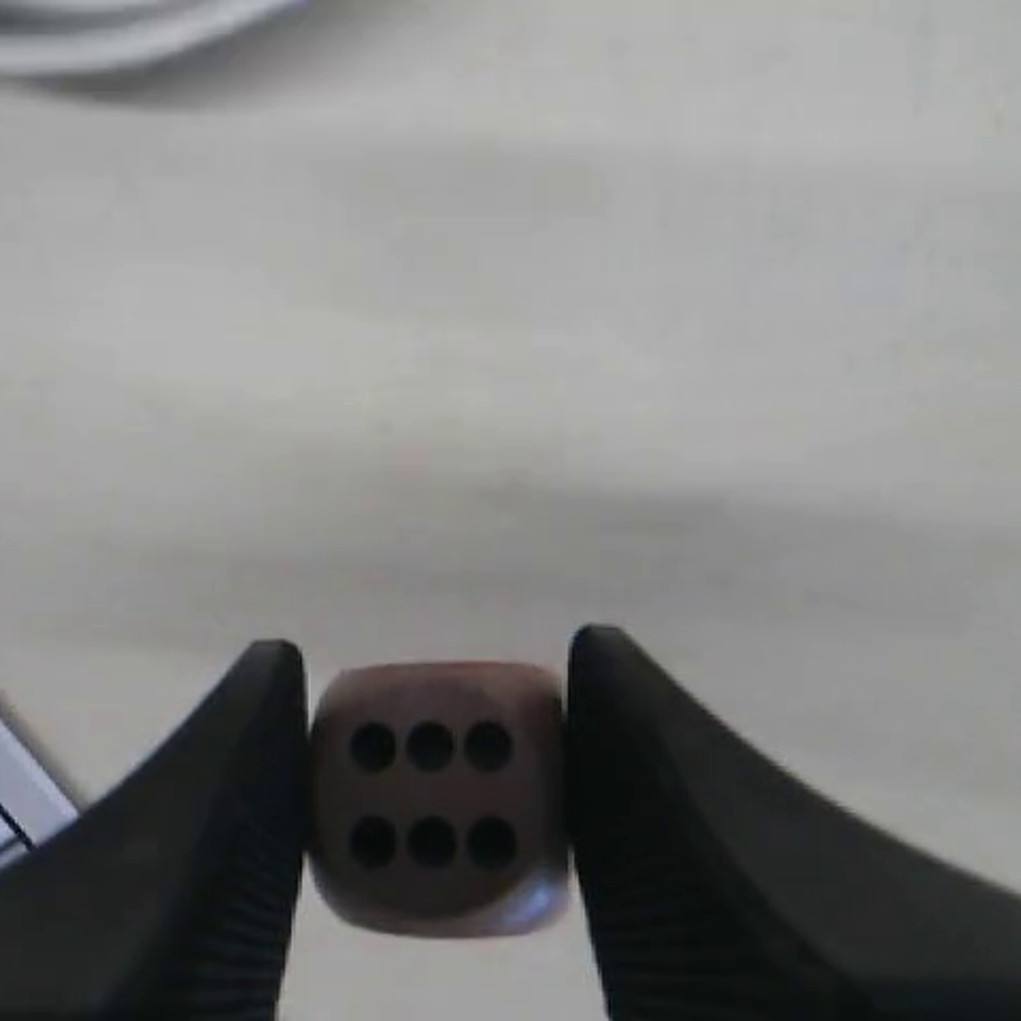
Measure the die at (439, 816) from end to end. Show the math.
Actual size ~ 2.8 cm
Edge pixels: (439, 664), (439, 936)
Size in pixels = 936 - 664 = 272 px
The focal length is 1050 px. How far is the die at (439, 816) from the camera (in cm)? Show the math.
Distance from the camera = focal length * actual size / size in pixels = 1050 * 2.8 / 272 = 10.8 cm
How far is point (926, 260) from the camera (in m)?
0.20
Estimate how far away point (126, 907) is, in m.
0.07
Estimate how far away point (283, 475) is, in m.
0.22
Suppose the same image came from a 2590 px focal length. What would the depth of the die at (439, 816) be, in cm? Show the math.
Distance from the camera = focal length * actual size / size in pixels = 2590 * 2.8 / 272 = 26.7 cm
